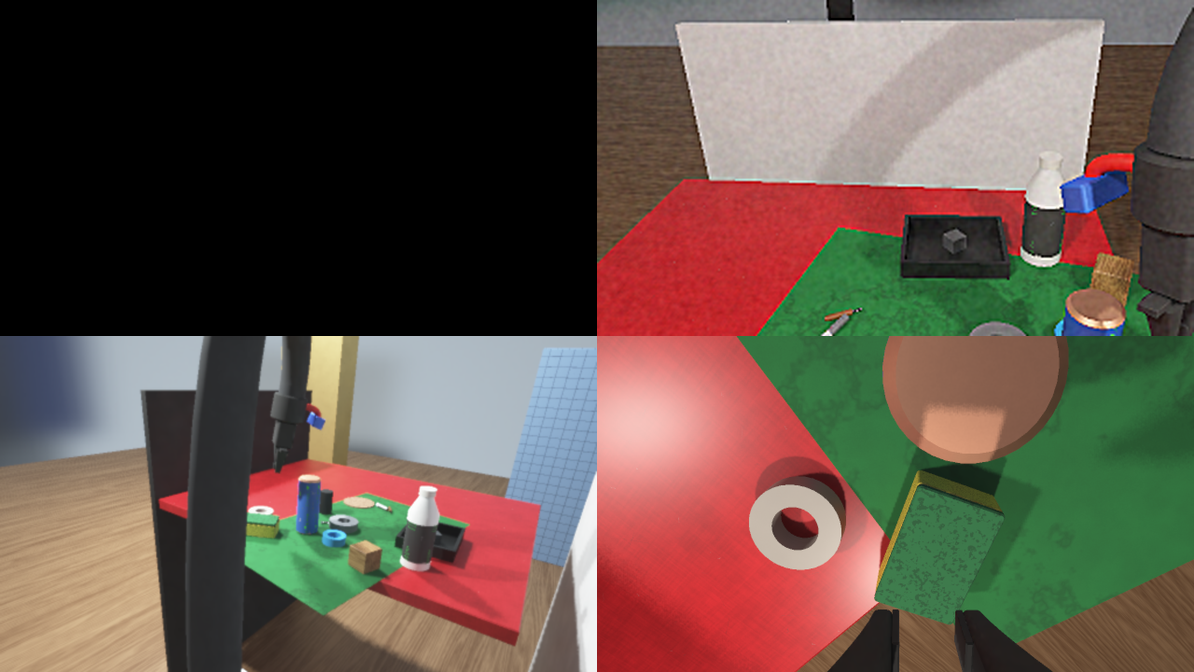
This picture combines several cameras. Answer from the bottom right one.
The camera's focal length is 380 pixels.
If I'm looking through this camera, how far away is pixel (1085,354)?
~0.224 metres.

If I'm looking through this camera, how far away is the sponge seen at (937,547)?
~0.234 metres.

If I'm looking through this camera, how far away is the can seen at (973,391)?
~0.107 metres.

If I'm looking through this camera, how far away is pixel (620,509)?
~0.276 metres.

